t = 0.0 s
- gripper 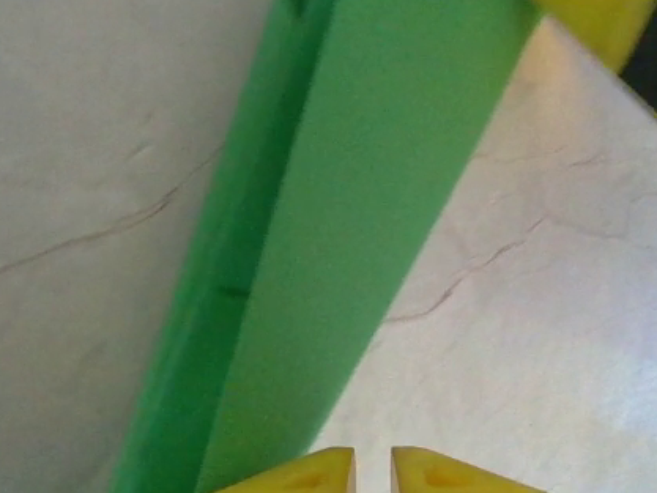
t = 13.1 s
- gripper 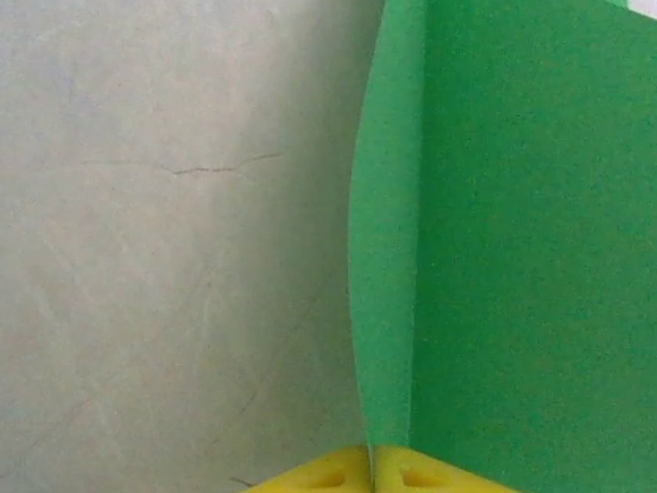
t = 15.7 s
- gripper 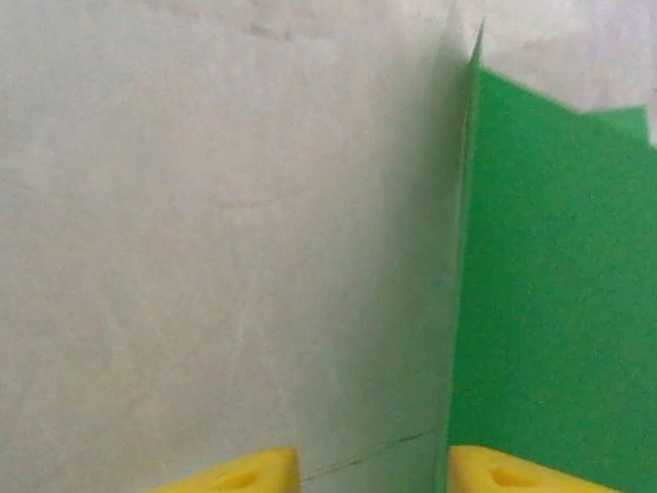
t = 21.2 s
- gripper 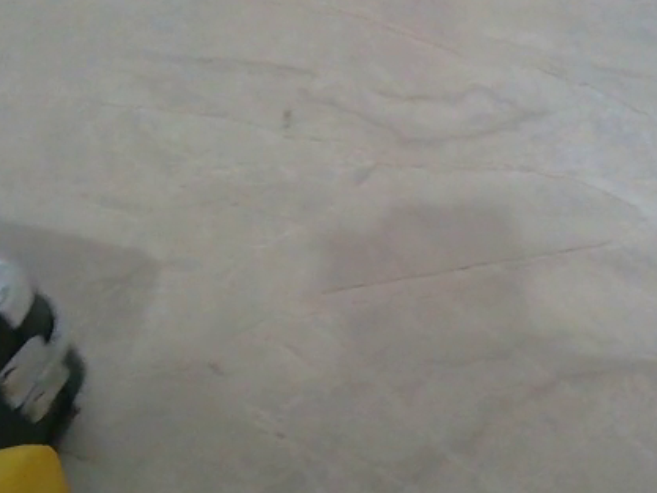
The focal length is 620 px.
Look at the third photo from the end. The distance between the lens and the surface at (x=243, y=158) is 4 in.
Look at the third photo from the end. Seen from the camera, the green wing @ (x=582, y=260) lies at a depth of 4 in.
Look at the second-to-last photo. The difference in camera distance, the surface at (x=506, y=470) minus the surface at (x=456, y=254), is -2 in.
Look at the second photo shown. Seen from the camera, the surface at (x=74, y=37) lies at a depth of 3 in.
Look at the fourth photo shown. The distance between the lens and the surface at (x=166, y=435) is 7 in.
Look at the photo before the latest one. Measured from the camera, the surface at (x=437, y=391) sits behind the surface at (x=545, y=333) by 1 in.
